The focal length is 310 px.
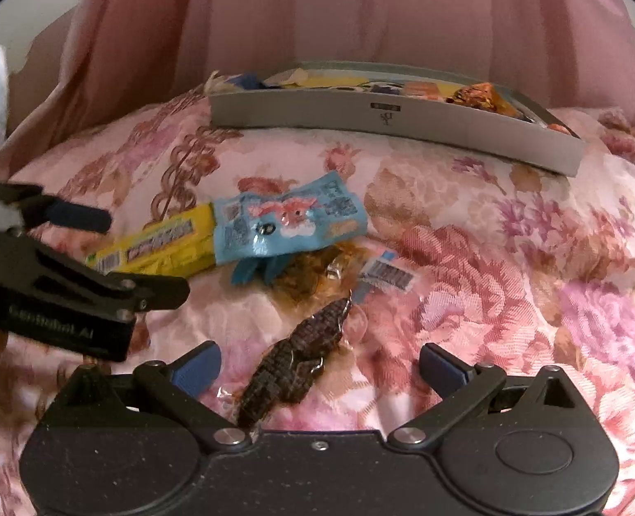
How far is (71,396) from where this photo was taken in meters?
0.06

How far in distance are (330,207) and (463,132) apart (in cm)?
13.2

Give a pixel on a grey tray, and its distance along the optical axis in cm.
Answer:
(391, 118), 22.2 cm

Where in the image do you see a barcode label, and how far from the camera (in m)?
(386, 274), 0.176 m

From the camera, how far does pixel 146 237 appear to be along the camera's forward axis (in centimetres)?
18.8

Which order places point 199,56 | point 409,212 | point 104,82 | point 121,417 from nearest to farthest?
1. point 121,417
2. point 409,212
3. point 104,82
4. point 199,56

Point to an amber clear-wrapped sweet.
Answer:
(317, 270)

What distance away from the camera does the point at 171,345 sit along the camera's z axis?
144 millimetres

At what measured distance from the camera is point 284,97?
0.23m

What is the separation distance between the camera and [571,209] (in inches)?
7.32

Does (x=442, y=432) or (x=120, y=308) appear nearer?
(x=442, y=432)

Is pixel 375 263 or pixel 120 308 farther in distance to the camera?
pixel 375 263

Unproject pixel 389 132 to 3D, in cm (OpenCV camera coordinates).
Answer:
(5.8, -10.3, 23.2)

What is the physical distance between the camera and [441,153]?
219 mm

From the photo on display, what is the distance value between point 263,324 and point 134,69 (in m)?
0.56

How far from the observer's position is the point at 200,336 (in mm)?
149

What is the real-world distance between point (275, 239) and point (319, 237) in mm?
25

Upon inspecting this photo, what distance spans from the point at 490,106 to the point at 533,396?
0.25 meters

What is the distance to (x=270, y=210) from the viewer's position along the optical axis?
0.18 meters

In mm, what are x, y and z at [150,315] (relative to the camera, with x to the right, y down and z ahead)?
(-99, 33, 160)
